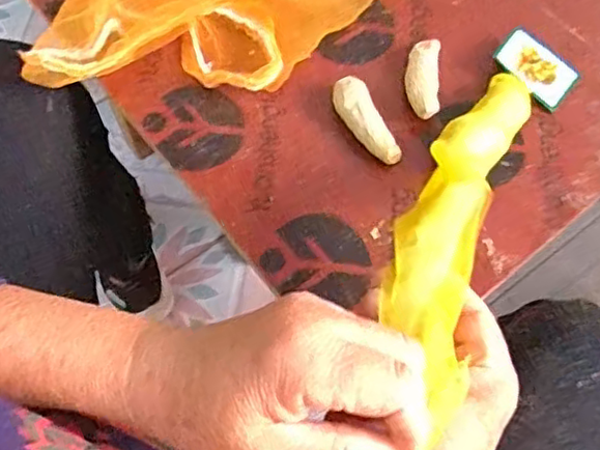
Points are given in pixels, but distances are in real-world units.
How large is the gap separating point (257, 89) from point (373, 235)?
0.441 feet

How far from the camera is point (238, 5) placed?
489 millimetres

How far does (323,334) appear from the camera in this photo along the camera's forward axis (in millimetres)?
245

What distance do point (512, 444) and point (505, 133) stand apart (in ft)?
0.67

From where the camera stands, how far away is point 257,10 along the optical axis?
49.4 cm

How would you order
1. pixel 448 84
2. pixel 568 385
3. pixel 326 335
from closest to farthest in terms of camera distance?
pixel 326 335 → pixel 568 385 → pixel 448 84

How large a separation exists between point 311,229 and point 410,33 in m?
0.18

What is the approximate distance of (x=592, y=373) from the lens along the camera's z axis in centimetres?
40.3

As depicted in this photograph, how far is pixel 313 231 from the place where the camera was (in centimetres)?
43.9

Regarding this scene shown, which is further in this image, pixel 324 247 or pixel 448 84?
pixel 448 84

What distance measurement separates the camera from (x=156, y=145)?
462 millimetres

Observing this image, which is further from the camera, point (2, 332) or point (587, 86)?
point (587, 86)

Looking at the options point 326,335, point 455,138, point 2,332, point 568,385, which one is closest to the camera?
point 326,335

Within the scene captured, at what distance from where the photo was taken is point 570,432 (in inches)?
15.53

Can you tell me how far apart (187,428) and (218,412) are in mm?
18

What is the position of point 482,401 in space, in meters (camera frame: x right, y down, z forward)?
(0.087, 0.084, 0.314)

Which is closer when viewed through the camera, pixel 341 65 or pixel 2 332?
pixel 2 332

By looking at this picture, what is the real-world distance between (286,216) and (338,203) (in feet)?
0.12

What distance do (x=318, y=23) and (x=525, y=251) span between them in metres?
0.23

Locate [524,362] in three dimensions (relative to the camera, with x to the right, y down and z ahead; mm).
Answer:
(142, 87, 418)

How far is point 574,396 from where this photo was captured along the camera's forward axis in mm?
399

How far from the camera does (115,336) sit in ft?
0.90

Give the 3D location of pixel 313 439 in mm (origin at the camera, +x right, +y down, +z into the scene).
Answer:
(5, 83, 253)
